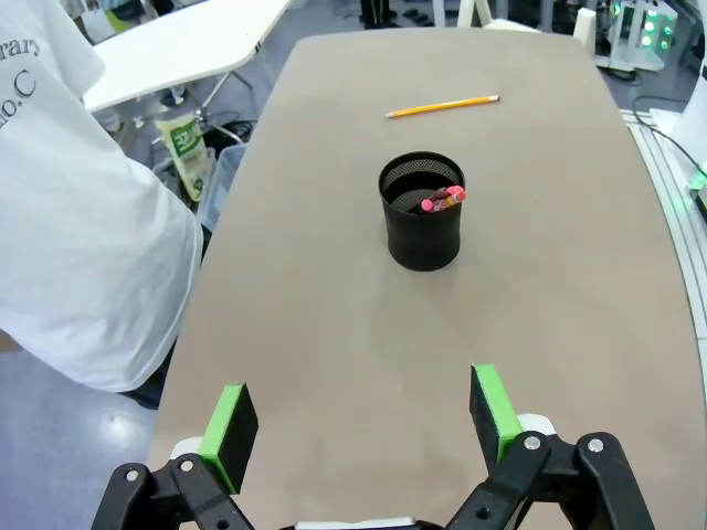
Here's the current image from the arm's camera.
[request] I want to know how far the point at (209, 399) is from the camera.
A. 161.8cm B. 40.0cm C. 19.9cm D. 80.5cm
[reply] B
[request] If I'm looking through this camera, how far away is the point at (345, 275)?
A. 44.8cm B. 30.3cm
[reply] A
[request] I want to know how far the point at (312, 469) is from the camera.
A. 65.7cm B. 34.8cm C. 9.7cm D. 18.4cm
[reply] B
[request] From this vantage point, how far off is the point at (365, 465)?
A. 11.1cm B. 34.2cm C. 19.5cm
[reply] B
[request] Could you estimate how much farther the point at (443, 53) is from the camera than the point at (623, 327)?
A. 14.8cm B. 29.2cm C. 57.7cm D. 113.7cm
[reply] B
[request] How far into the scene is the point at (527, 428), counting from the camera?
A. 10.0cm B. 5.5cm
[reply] A
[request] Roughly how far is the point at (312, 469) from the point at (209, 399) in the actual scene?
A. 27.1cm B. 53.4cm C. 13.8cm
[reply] C
